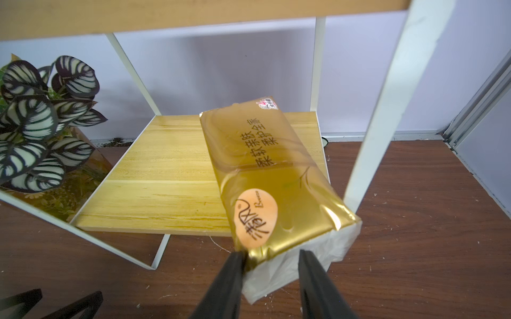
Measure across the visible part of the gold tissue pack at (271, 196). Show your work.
Real span: about 6.5 cm
Edges: (225, 208), (328, 182)
Apparent span = sqrt((328 - 225)^2 + (208 - 182)^2) = 106 px
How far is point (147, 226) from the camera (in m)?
0.189
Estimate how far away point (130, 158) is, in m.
0.264
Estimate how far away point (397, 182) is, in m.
0.400
